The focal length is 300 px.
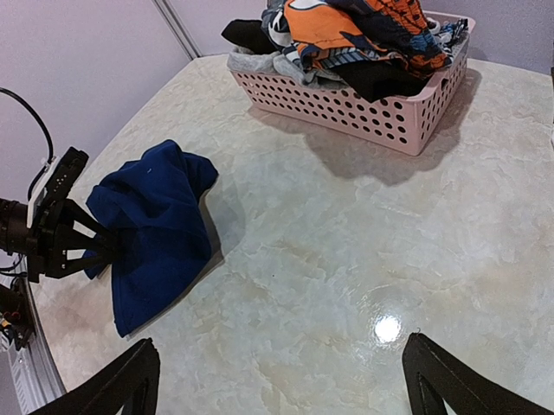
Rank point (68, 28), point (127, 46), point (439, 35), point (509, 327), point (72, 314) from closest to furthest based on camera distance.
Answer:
point (509, 327)
point (439, 35)
point (72, 314)
point (68, 28)
point (127, 46)

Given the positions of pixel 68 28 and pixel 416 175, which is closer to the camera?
pixel 416 175

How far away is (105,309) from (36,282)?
0.11 m

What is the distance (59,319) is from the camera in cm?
35.1

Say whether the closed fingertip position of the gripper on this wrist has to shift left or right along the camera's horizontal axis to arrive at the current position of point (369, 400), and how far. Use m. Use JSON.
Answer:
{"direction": "right", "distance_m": 0.066}

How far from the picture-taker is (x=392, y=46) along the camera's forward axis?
0.719 feet

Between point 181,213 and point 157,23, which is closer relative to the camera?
point 181,213

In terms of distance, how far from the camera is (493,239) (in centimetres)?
20.6

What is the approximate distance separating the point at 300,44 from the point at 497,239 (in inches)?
9.19

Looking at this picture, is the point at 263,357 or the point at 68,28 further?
the point at 68,28

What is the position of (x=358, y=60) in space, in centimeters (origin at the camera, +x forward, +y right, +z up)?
(20.1, 6.1, 11.2)

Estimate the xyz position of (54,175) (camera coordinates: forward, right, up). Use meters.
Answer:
(0.228, -0.217, 0.029)

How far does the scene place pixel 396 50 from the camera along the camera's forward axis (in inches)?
8.37

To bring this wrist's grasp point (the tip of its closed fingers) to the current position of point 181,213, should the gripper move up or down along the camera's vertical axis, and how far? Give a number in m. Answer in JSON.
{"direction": "up", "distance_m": 0.045}

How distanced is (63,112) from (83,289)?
0.45 metres

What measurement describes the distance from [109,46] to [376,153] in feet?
2.28

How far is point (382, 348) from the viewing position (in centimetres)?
19.8

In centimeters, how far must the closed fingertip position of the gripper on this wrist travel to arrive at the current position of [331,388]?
13.9

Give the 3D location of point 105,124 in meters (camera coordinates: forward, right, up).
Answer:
(0.652, -0.447, 0.210)

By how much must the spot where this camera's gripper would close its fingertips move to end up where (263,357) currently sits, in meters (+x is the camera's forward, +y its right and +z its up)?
(0.135, -0.014, -0.076)

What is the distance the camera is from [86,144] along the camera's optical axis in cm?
62.5

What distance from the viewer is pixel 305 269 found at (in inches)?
10.35

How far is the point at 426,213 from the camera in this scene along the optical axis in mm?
247

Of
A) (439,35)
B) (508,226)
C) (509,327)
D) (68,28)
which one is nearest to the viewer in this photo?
(509,327)

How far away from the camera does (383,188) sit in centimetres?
28.1

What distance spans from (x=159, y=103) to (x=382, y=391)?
0.70m

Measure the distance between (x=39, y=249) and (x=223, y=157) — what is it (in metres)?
0.27
